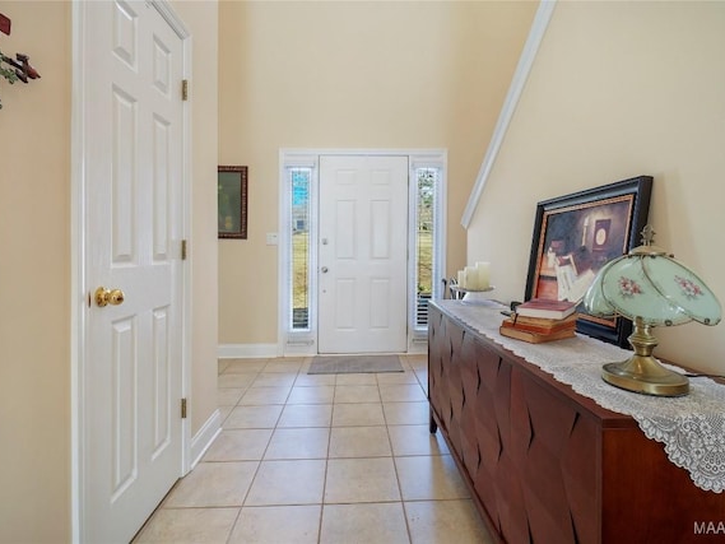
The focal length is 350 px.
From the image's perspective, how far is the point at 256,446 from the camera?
6.33 ft

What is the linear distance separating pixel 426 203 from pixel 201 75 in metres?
2.33

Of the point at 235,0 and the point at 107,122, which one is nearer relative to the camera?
the point at 107,122

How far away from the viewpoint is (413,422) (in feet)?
7.16

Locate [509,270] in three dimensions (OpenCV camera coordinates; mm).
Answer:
(787, -7, 1877)

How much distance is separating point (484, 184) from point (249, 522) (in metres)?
2.12

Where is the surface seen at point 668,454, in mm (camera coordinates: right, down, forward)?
(538, 320, 610)

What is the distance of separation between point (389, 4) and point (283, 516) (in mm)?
4164

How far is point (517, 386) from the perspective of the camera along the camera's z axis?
94 cm

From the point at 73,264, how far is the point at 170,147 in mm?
758

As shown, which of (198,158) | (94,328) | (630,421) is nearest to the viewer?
(630,421)

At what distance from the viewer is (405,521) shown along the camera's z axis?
1383 millimetres

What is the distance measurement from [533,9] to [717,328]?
393 centimetres

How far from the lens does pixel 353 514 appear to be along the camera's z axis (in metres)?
1.42

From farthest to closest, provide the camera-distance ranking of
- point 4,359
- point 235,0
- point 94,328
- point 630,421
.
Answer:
point 235,0
point 94,328
point 4,359
point 630,421

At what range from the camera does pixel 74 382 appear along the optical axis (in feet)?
3.35

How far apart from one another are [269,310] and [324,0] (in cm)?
308

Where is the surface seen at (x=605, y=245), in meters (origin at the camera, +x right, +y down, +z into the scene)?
(0.81, -0.09, 1.15)

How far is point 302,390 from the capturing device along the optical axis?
2717mm

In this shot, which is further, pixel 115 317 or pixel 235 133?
pixel 235 133

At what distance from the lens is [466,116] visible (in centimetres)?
356

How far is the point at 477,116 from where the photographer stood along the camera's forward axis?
11.7ft

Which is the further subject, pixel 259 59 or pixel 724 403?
pixel 259 59
